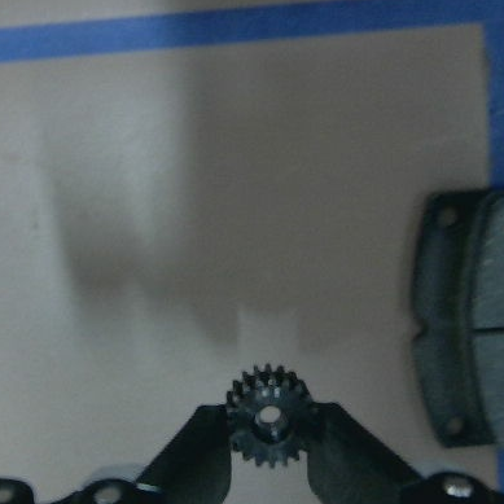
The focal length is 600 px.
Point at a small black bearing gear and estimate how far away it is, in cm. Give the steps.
Location: (270, 408)
Endpoints: (265, 367), (278, 462)
Size in pixels = sqrt((278 - 265)^2 + (462 - 367)^2) = 96 px
Physical size: about 2.3 cm
Distance = focal length * physical size / size in pixels = 600 * 2.3 / 96 = 14.4 cm
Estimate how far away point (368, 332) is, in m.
0.196
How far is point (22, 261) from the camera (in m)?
0.188
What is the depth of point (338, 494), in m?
0.110
